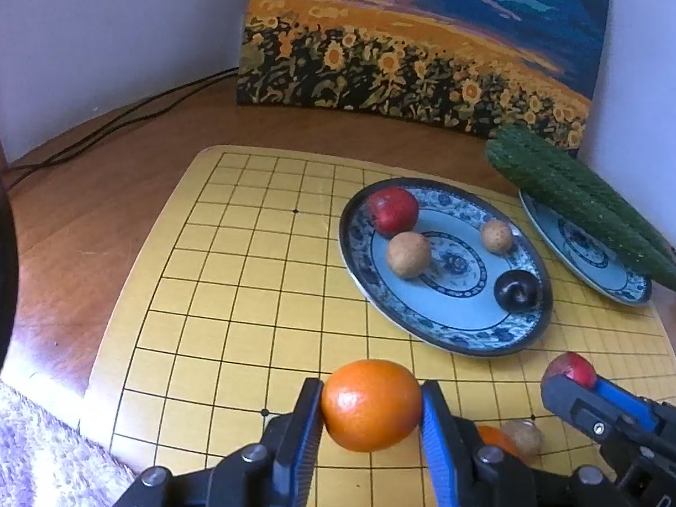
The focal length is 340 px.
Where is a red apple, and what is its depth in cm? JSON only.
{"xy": [393, 207], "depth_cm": 19.5}
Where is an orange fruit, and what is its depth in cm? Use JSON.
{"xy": [371, 402], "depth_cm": 10.1}
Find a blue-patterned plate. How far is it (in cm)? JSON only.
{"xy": [448, 307], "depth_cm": 19.3}
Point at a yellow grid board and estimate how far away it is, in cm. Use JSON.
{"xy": [239, 299], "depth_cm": 16.9}
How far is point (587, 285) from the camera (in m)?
0.247
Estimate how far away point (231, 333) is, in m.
0.157
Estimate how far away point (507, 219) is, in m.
0.244
